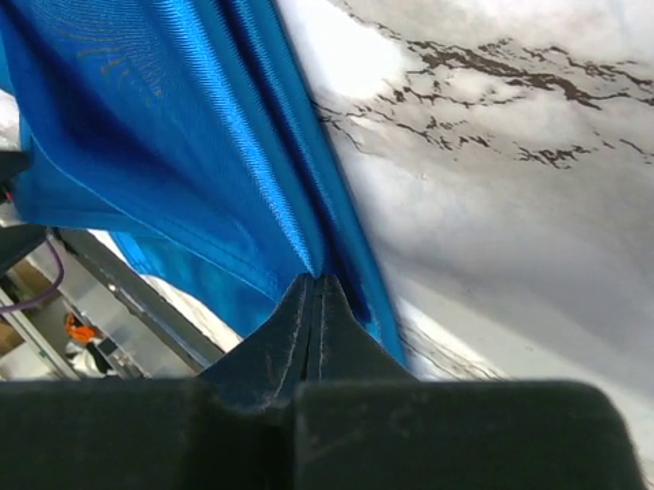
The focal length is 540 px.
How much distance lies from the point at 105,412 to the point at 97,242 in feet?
1.48

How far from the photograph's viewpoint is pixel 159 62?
15.4 cm

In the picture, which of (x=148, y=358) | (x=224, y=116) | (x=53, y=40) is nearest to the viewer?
(x=224, y=116)

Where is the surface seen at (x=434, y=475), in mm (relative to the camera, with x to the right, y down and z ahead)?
(6, 13, 31)

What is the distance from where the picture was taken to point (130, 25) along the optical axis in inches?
6.03

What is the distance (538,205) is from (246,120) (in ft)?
0.22

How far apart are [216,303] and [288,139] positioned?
0.17m

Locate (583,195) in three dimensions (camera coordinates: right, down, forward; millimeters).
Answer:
(45, -9, 92)

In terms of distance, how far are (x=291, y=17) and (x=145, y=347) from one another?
642 millimetres

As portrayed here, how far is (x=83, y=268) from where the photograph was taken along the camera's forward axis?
23.71 inches

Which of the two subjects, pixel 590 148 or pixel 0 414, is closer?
pixel 0 414

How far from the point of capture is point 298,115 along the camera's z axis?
0.405 ft

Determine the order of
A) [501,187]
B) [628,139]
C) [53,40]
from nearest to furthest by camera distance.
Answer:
[628,139] → [501,187] → [53,40]

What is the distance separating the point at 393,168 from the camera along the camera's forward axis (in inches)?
4.81

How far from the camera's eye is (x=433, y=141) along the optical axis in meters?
0.11

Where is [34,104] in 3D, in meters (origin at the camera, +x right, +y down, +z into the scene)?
(-0.126, -0.061, 0.229)

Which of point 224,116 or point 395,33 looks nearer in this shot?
point 395,33

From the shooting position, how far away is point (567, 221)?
9.8 centimetres

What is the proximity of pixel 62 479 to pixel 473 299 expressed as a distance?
0.12 m

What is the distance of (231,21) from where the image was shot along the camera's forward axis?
0.11 meters

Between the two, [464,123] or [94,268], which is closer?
[464,123]

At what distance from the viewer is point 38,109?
0.751 feet

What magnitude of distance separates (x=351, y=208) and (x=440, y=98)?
0.05 m
